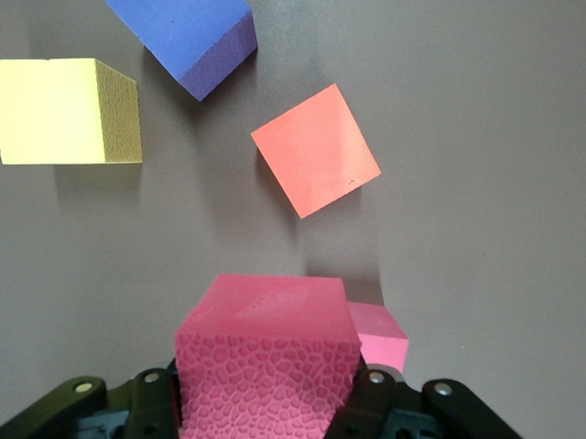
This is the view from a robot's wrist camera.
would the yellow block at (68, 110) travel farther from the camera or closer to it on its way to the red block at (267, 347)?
closer
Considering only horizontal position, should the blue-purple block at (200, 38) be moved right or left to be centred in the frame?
right
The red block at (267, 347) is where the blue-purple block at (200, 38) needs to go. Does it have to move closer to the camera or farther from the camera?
closer
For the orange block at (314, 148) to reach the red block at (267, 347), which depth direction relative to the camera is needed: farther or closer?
closer
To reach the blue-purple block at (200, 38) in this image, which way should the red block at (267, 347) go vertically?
up
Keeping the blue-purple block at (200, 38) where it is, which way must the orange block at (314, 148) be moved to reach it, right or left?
left
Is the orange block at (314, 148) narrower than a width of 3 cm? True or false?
false
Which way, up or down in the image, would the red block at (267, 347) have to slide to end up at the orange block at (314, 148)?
up
